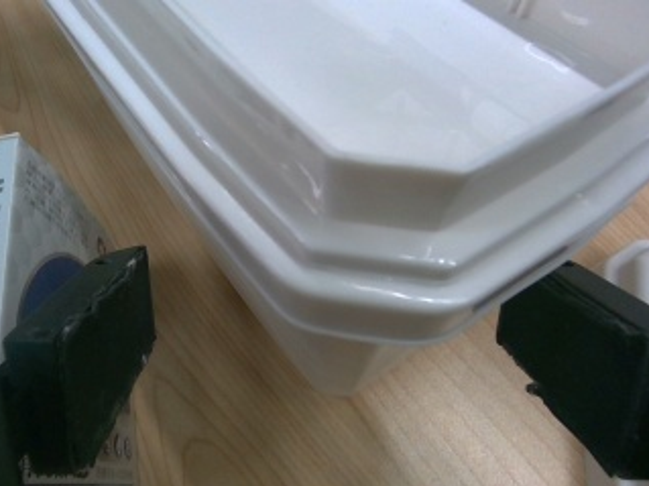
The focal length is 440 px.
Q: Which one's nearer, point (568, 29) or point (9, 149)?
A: point (9, 149)
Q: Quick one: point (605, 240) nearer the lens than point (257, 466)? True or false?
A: false
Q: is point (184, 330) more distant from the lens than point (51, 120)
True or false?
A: false
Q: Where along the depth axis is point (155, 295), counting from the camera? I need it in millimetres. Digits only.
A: 188
